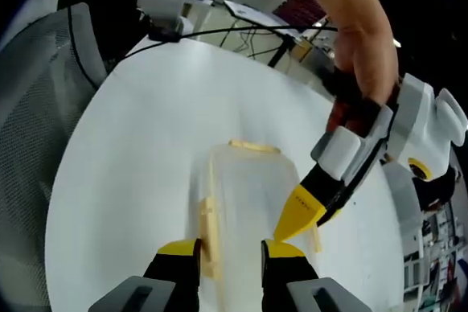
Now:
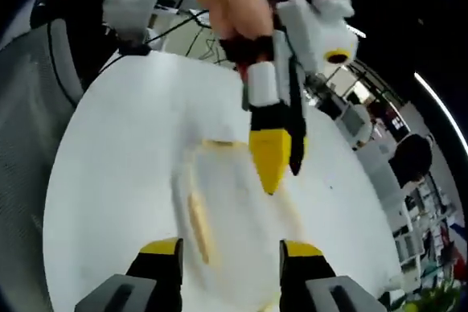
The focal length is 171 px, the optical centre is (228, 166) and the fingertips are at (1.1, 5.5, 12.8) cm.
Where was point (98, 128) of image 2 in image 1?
[118, 114]
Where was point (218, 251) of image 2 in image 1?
[226, 264]
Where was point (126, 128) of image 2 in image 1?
[149, 117]
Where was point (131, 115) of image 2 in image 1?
[155, 104]
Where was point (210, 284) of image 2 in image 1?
[210, 298]
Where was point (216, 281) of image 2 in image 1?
[217, 296]
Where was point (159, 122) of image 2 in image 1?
[186, 115]
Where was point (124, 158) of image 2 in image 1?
[143, 149]
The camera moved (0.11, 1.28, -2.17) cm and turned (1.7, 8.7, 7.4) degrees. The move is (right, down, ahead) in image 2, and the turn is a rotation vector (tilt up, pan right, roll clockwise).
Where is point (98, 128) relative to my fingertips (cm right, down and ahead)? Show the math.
Same point in image 1: (118, 114)
Lens distortion: too large to triangulate
Estimated depth: about 20.0 cm
Right of the camera: about -19.8 cm
Down from the camera: about -5.8 cm
Offset = (right, down, depth) - fingertips = (-19.8, -5.8, 20.0) - (1.1, 5.5, 12.8) = (-20.9, -11.3, 7.2) cm
Between the fingers? no
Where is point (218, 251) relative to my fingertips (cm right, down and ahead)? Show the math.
Same point in image 1: (226, 264)
Lens distortion: too large to triangulate
Estimated depth: about 18.9 cm
Right of the camera: about -1.2 cm
Down from the camera: about 10.3 cm
Offset = (right, down, depth) - fingertips = (-1.2, 10.3, 18.9) - (1.1, 5.5, 12.8) = (-2.3, 4.8, 6.1) cm
Between the fingers? no
